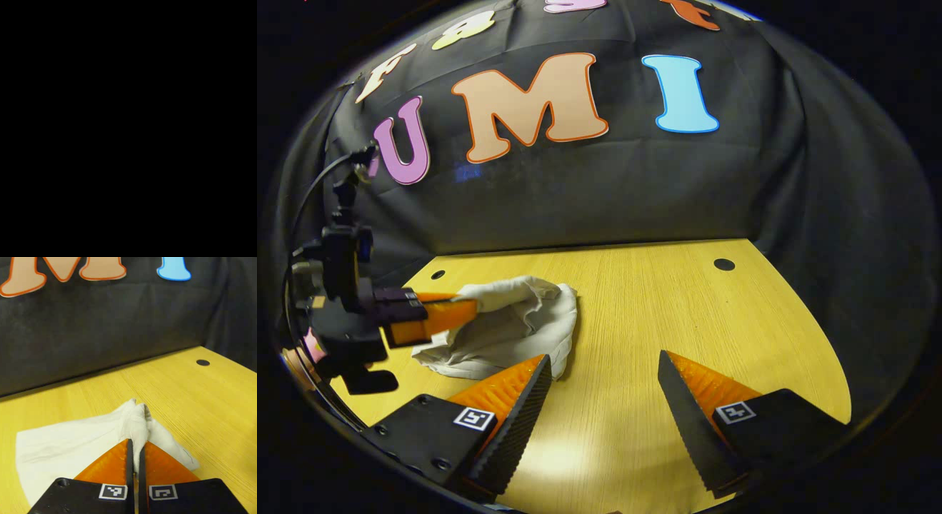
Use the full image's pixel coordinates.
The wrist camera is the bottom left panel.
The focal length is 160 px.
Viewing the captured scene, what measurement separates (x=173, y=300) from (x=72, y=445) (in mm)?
532

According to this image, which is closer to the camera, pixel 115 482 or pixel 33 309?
pixel 115 482

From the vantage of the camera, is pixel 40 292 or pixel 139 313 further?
pixel 139 313

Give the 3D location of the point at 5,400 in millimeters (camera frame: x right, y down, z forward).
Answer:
(-407, 67, 420)

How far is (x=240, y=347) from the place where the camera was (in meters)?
0.558

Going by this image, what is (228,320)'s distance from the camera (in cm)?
54.3

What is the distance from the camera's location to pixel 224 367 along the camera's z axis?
48.7cm

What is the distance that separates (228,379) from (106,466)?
47.0 centimetres

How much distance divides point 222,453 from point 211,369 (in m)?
0.336

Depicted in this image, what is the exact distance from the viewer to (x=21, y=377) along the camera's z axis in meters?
0.409

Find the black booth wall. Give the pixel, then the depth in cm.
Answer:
[68, 340], 40.5 cm

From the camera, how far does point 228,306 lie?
510 millimetres

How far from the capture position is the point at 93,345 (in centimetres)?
44.2

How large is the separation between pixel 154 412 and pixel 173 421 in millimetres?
53

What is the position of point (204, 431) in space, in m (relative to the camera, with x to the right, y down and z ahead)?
(0.149, 0.108, 0.286)

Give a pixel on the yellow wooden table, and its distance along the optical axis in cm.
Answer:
(229,416), 30.3 cm

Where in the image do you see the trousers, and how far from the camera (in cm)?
[68, 446], 25.4 cm

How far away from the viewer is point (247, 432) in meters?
0.253

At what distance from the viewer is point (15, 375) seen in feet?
1.294
